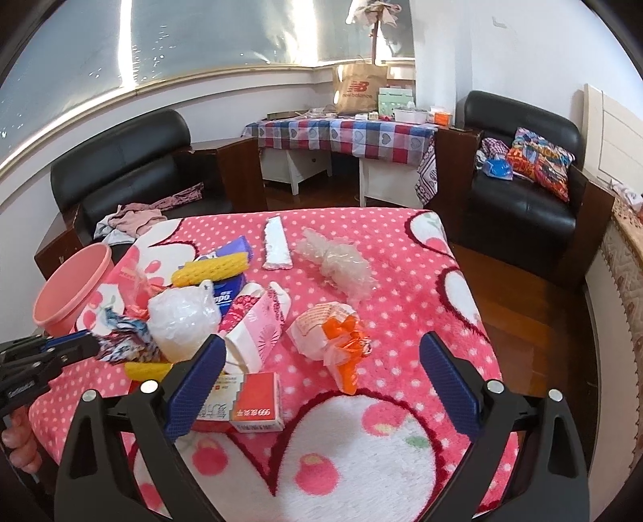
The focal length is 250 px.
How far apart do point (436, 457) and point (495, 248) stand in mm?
1116

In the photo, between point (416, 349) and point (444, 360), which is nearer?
point (444, 360)

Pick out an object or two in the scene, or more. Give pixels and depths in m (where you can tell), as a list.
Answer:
- white strip (277, 243): 0.315 m
- orange-and-white wrapper (333, 341): 0.163 m
- crumpled foil wrapper (124, 341): 0.153 m
- red-and-white box (251, 404): 0.148 m
- pink bin (72, 289)
- clear plastic wad (337, 264)

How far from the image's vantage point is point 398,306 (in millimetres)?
240

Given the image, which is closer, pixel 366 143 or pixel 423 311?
pixel 423 311

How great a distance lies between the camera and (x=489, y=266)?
0.96 meters

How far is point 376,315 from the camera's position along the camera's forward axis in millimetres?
233

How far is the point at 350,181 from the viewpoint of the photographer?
6.009 feet

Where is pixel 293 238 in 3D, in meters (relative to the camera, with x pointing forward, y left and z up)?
(0.340, 0.041, 0.036)

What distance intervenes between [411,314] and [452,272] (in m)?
0.08

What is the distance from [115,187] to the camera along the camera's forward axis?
0.81 meters

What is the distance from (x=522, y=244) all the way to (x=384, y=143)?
0.81 meters

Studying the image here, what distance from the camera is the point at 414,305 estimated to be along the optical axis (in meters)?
0.23

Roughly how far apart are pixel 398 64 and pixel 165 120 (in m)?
1.58

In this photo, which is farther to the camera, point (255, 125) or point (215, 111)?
point (255, 125)

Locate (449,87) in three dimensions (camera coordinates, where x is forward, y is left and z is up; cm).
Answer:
(112.6, -80.9, 113.5)

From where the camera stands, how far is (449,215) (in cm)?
102.2

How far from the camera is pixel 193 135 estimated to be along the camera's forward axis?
50.63 inches
